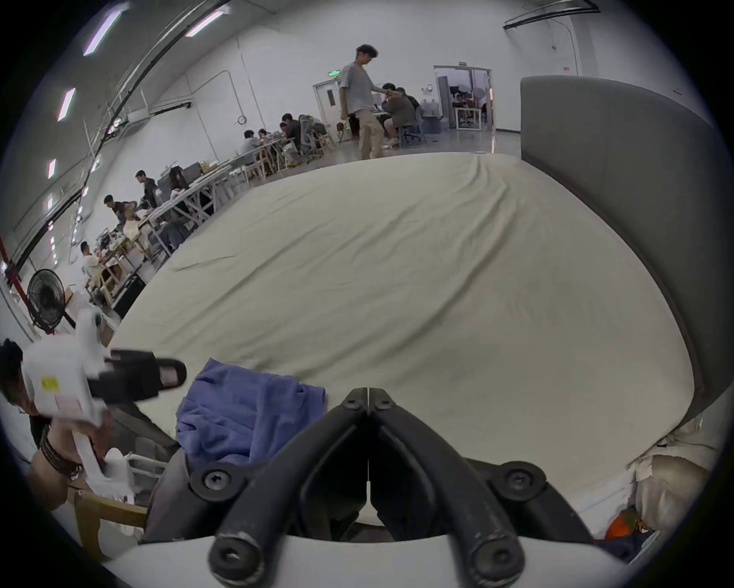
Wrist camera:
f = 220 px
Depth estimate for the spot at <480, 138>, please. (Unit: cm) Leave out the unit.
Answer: 393.3
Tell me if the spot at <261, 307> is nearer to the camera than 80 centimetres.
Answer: yes
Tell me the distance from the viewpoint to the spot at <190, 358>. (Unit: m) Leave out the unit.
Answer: 0.369
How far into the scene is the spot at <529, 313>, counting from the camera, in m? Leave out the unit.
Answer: 0.298
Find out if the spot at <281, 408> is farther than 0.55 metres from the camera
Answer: no
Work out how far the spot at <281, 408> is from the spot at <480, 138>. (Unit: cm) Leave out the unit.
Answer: 605.5
